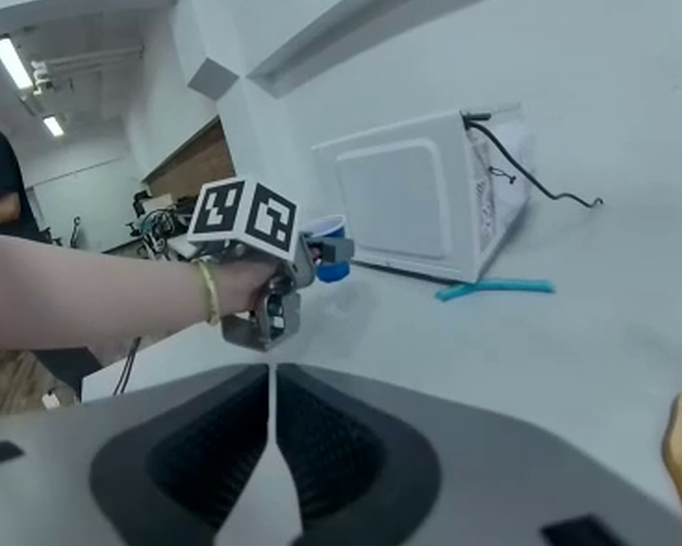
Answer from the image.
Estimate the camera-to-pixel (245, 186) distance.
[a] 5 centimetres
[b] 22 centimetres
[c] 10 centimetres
[b]
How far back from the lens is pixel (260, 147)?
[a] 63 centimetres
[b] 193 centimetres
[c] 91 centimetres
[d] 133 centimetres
[d]
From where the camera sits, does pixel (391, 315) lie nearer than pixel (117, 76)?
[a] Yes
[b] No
[a]
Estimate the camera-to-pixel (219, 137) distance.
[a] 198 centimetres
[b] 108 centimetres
[a]
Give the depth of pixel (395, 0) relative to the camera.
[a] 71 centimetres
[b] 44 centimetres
[a]
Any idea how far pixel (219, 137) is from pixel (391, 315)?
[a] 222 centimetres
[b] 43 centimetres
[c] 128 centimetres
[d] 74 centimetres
[a]
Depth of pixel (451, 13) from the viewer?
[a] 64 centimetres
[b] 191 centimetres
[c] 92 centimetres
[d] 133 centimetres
[a]
